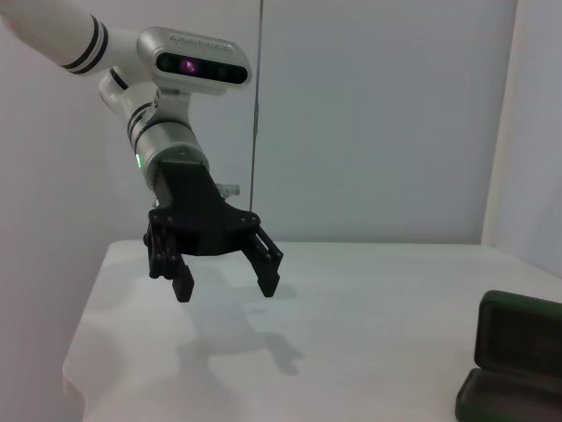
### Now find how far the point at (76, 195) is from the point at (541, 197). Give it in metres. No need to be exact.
0.66 m.

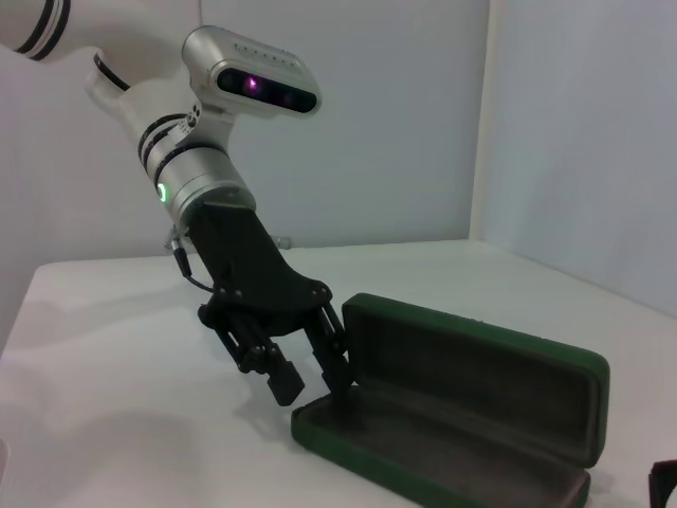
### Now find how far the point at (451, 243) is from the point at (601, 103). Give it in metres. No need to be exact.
0.29 m.

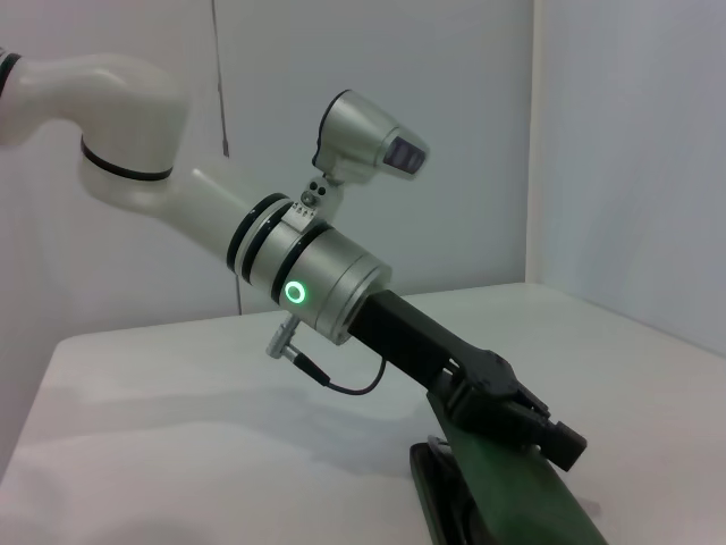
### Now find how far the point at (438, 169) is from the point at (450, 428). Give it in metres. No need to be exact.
0.53 m.

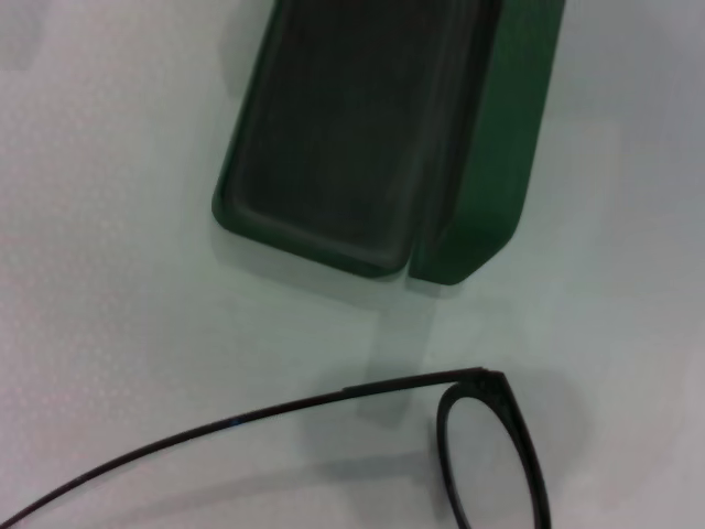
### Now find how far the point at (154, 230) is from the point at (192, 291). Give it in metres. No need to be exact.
0.02 m.

